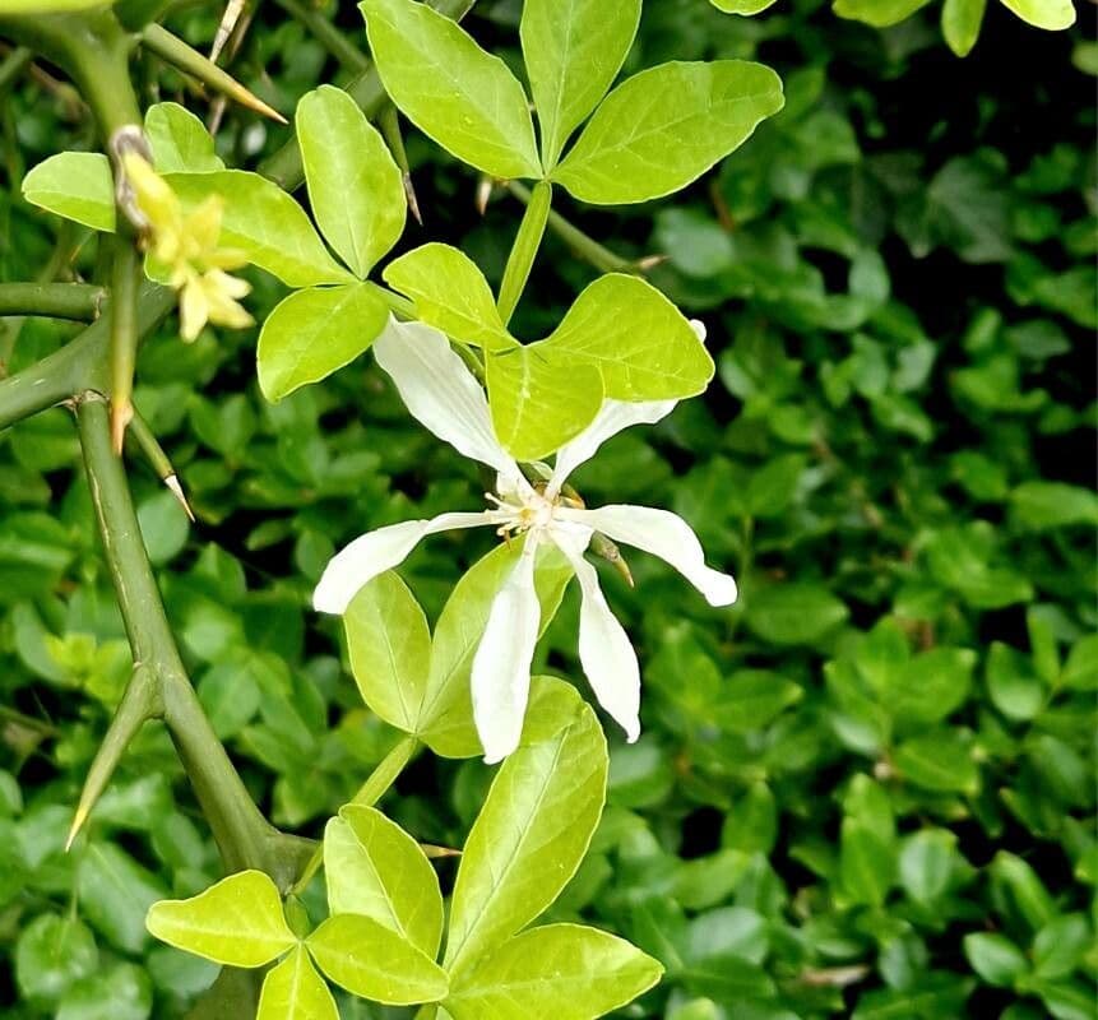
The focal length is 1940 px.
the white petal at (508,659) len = 2.5 cm
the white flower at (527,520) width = 5.2 cm
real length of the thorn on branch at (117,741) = 2.1 cm
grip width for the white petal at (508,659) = 0.6 cm
